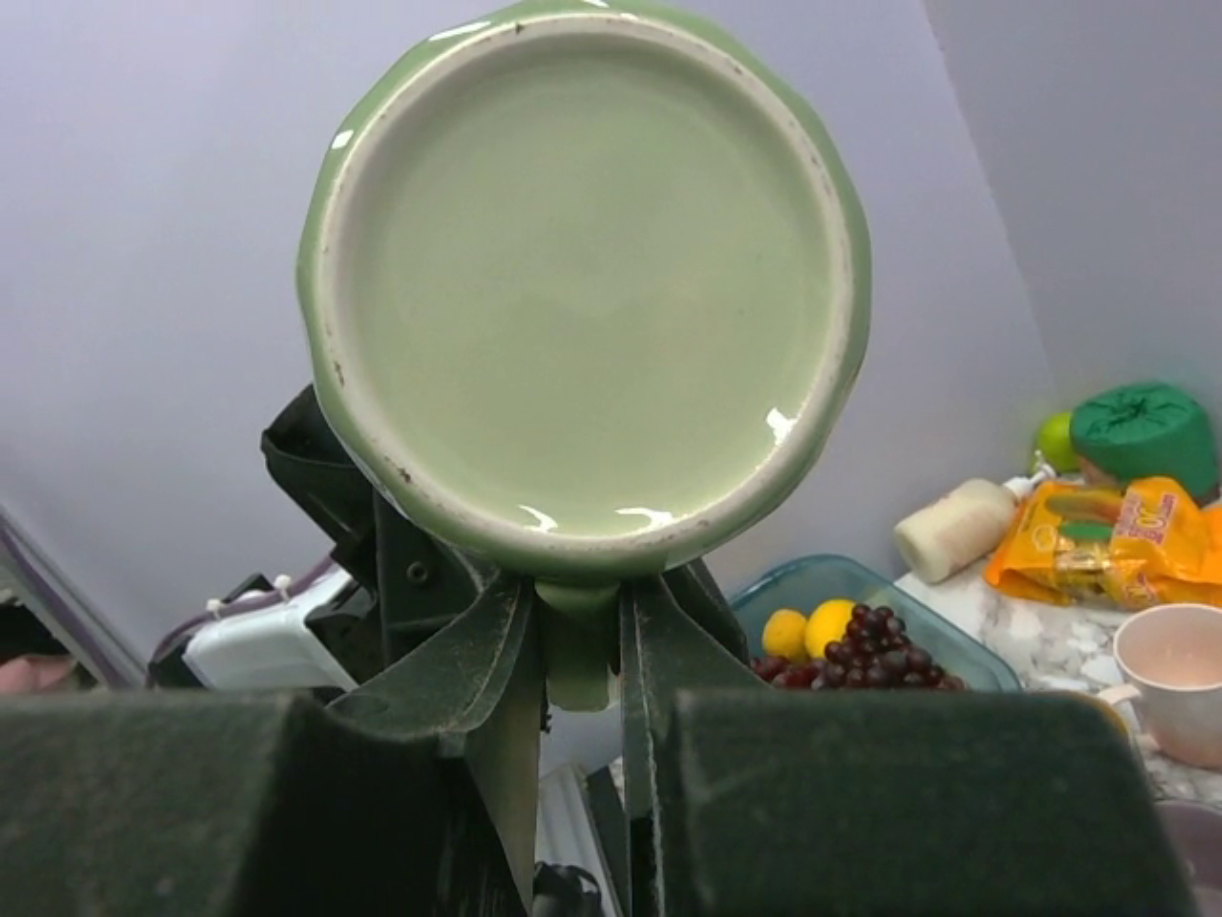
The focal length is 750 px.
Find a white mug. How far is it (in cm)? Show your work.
Pixel: (1169, 648)
Opposite edges: (1159, 606), (1159, 749)
Size in pixels = 749 - 606 = 143 px
Actual size: about 10.7 cm
Distance = focal length * actual size / size in pixels = 750 * 10.7 / 143 = 56.1 cm
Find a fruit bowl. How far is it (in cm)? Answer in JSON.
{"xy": [804, 583], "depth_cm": 87.2}
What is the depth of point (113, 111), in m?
0.63
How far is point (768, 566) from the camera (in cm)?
89.3
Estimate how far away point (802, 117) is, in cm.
10.6
